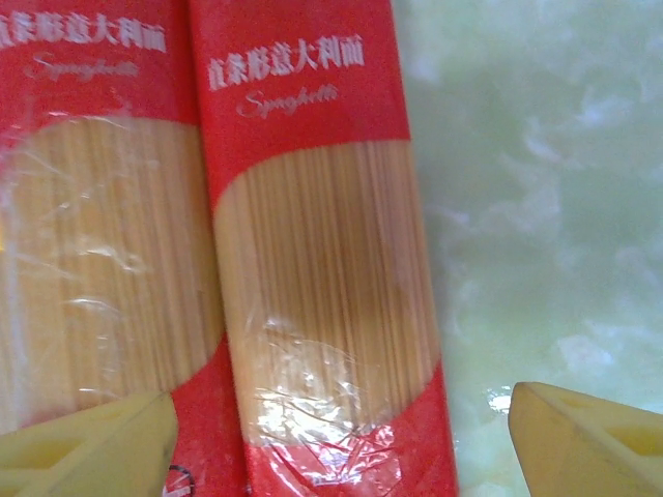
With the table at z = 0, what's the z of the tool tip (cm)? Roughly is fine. 9 cm.
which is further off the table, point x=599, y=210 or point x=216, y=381 Point x=216, y=381.
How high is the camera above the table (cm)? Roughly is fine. 18 cm.
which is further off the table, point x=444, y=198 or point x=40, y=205 Point x=40, y=205.
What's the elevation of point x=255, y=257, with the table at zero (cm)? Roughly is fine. 3 cm.
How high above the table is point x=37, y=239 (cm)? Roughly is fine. 5 cm.
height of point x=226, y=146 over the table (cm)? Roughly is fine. 3 cm.
